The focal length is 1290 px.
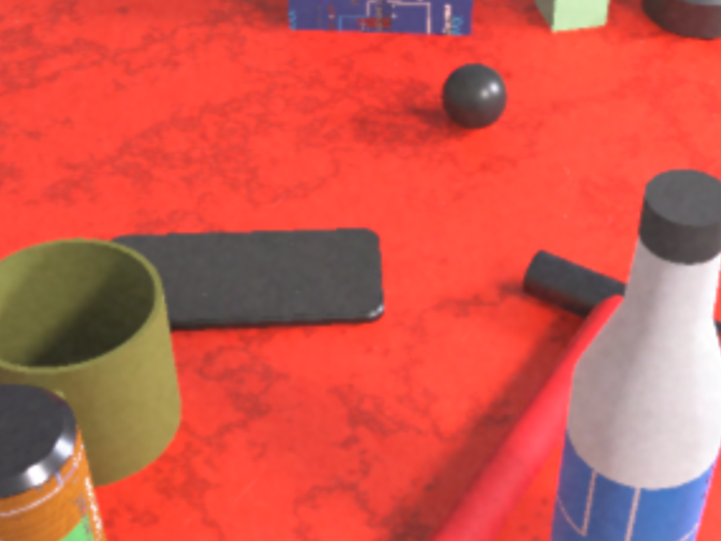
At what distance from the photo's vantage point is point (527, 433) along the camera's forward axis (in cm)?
60.7

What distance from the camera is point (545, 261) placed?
694mm

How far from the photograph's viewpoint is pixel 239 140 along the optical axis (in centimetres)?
82.0

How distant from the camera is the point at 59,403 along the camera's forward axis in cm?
48.4

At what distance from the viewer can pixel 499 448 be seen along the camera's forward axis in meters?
0.603

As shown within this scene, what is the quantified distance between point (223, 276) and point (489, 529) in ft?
0.731

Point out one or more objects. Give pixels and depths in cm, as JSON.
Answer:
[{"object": "ball", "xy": [474, 97], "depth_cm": 79.5}]

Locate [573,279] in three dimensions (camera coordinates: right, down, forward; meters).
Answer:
(0.114, 0.005, 0.685)

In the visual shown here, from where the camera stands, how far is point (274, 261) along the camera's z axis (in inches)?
28.52

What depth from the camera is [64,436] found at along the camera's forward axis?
473 millimetres

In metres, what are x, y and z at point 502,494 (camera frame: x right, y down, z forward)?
(0.064, 0.102, 0.584)

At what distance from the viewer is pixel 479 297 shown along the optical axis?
2.338ft
